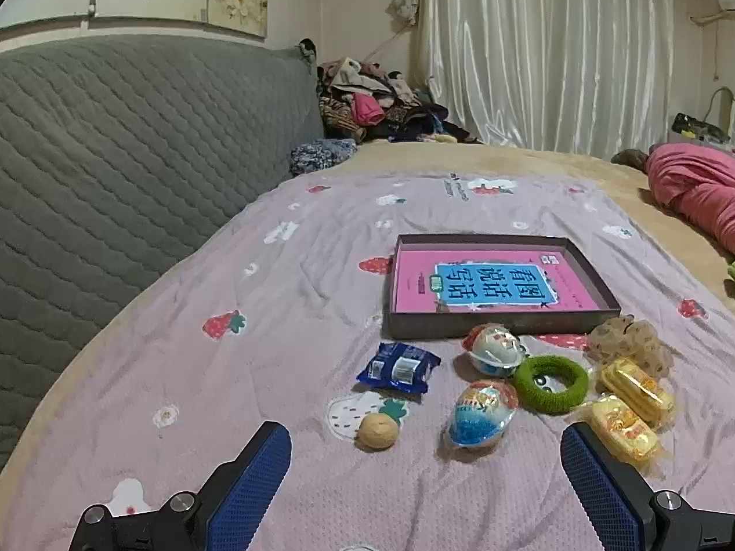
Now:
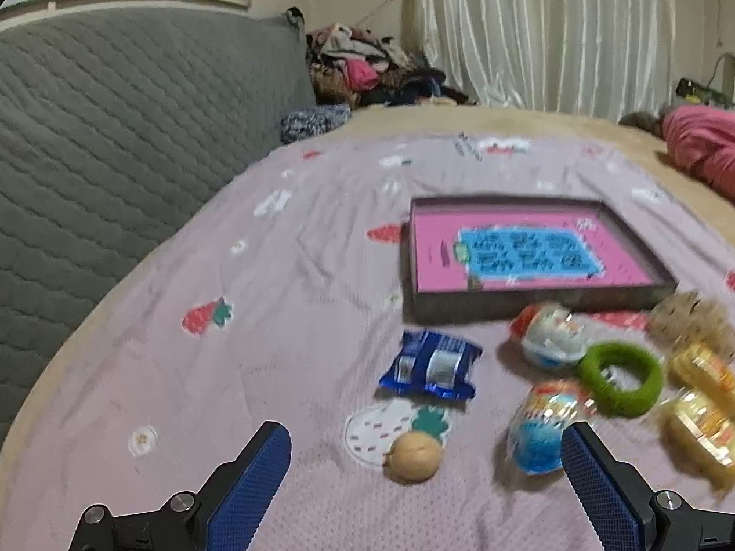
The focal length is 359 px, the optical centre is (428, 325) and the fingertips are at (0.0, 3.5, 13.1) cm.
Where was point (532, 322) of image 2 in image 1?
[477, 337]
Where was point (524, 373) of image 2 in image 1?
[471, 378]
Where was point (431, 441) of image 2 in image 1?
[391, 421]
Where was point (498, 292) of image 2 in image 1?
[460, 315]
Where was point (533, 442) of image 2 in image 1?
[462, 422]
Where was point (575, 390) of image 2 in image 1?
[500, 387]
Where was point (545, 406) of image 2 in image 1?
[473, 397]
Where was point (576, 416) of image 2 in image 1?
[498, 406]
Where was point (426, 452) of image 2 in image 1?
[384, 426]
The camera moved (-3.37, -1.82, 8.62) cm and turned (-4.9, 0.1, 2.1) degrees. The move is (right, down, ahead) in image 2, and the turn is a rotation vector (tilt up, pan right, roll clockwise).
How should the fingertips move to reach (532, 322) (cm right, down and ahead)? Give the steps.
Match in image 1: (477, 337)
Lens distortion: small
With the camera's turn undone = (477, 337) rotated by (4.9, -0.1, -2.1) degrees = (476, 304)
Shift in x = 476 - 532 = -56 px
Pixels from centre = 476 - 428 = 48 px
Depth = (focal length × move right - pixels from centre × move ahead) / shift = (359 × (-3.37) - 48 × 8.62) / (-56) = (-1209.83 - 413.76) / (-56) = -1623.59 / (-56) = 29.0 cm
Right of the camera ≈ 8.6 cm
Down from the camera ≈ -0.3 cm
From the fingertips = (right, down, depth) - fingertips = (8.6, -0.3, 29.0) - (0.0, 3.5, 13.1) = (8.6, -3.8, 15.9) cm
Would the fingertips close on that exact spot? no
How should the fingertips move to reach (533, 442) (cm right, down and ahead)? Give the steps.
Match in image 1: (462, 422)
Lens distortion: too large to triangulate
Depth ≈ 20.1 cm
Right of the camera ≈ 6.3 cm
Down from the camera ≈ 7.0 cm
From the fingertips = (right, down, depth) - fingertips = (6.3, 7.0, 20.1) - (0.0, 3.5, 13.1) = (6.3, 3.5, 7.0) cm
Would the fingertips close on that exact spot? no
